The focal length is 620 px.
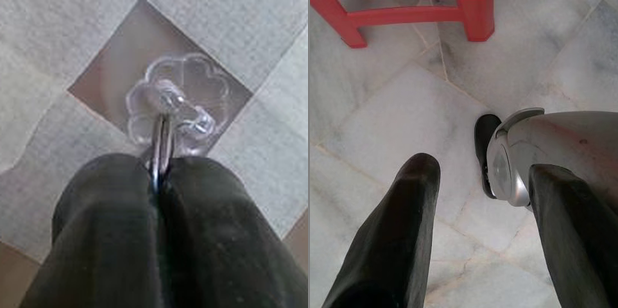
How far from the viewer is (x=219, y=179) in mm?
97

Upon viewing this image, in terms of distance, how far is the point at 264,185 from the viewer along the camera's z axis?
13.9 centimetres

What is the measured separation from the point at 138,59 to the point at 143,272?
2.28 inches

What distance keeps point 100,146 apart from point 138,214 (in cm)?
3.6

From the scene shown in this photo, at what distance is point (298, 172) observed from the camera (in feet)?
0.459

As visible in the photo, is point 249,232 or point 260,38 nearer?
point 249,232

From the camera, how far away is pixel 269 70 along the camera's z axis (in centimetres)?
12.8

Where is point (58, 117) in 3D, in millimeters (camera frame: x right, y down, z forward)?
(-18, -7, 112)

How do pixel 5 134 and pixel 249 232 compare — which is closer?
pixel 249 232

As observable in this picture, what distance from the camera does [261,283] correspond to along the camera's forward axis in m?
0.064

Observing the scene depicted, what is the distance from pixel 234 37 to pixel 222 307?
7.1 cm

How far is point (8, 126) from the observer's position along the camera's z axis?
4.29 inches

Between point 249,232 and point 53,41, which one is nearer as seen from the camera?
point 249,232

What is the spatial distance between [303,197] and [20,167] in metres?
0.067

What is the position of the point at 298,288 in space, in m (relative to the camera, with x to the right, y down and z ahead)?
(0.015, 0.014, 0.065)

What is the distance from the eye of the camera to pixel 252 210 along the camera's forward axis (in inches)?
3.48

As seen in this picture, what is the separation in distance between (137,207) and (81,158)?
3.3cm

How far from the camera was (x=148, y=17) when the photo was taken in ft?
0.367

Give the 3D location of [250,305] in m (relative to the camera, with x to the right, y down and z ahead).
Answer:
(0.009, 0.015, 0.062)

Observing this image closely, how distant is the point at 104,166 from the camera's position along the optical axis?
0.107m
